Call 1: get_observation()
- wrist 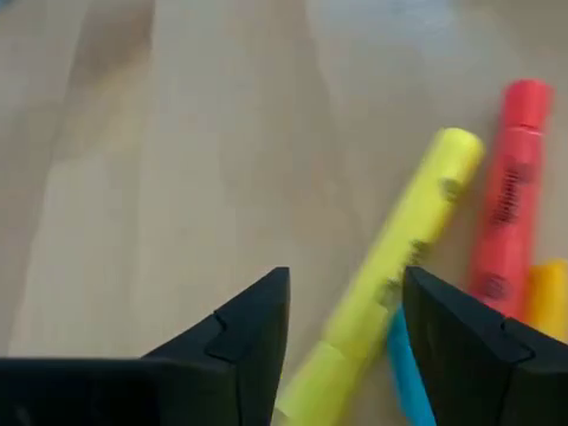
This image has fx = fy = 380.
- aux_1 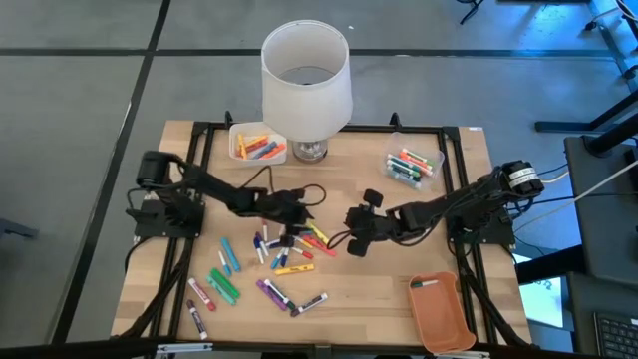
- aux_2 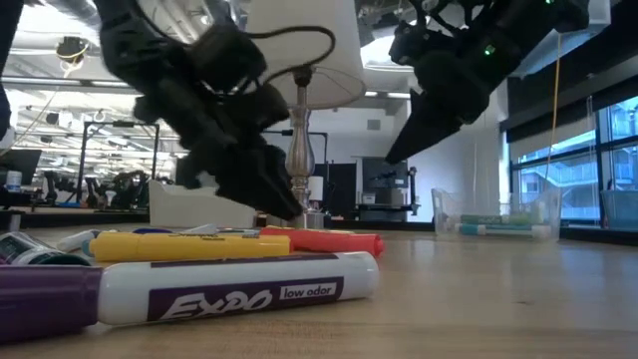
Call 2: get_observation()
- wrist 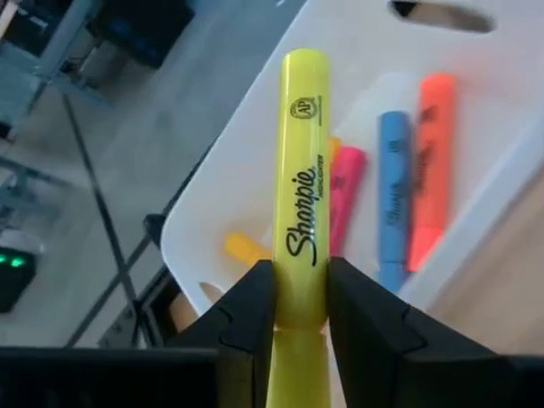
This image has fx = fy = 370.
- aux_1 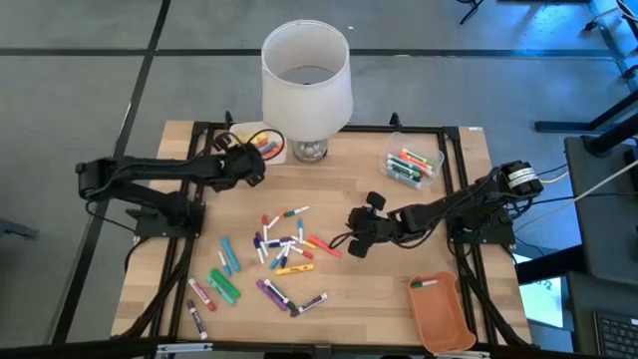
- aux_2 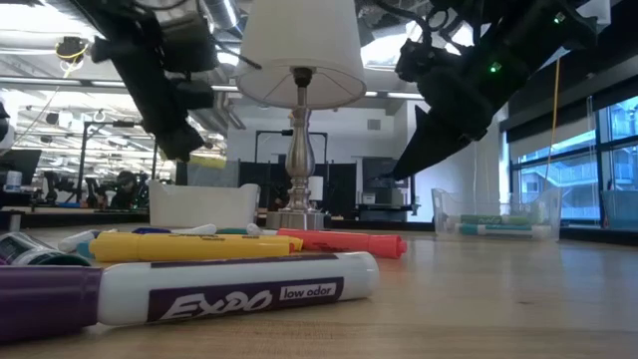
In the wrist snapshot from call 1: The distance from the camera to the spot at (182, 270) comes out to 15.5cm.
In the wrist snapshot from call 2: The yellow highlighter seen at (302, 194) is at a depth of 10.1cm.
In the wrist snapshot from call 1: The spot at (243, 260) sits 15.2cm from the camera.
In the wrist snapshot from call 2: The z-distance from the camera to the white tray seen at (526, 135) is 14.8cm.
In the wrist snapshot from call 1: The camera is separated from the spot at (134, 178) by 18.3cm.
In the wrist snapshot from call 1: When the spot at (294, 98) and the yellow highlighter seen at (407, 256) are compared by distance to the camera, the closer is the yellow highlighter seen at (407, 256).
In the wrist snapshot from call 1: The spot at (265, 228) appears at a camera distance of 15.7cm.
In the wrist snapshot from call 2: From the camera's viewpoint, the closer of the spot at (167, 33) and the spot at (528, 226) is the spot at (528, 226).
